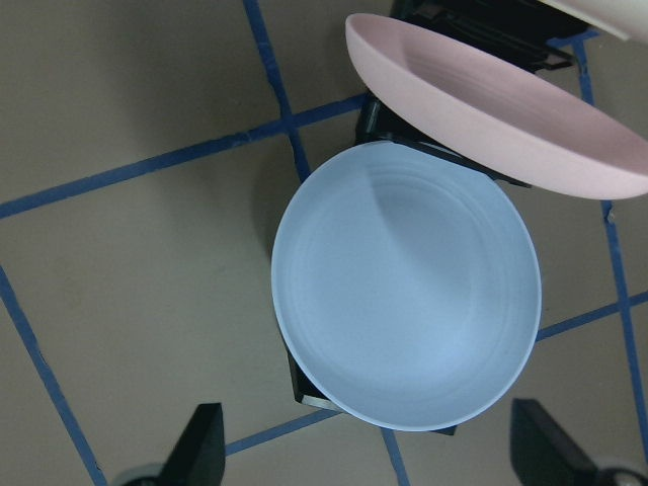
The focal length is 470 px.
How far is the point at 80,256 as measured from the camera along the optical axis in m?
0.338

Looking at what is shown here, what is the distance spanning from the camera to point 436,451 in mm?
421

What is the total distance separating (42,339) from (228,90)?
228 millimetres

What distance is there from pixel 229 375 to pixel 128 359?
0.254ft

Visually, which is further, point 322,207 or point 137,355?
point 137,355

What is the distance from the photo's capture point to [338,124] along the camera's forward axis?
1.153 ft

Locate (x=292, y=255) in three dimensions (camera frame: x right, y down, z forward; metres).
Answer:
(-0.026, 0.010, 0.333)

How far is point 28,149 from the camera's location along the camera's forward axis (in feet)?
1.049

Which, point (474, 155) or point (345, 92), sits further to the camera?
point (345, 92)

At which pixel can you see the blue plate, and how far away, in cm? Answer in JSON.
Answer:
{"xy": [405, 303], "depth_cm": 35.9}

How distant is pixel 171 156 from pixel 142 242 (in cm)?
6.7

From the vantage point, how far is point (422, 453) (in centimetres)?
41.8

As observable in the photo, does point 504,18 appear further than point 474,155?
Yes

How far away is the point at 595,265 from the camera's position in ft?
1.364

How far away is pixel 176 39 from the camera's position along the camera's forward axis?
32.3 cm

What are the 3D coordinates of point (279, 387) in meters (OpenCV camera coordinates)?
(-0.039, 0.118, 0.382)

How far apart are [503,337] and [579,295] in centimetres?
12.6

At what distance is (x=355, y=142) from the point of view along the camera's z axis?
0.353 m
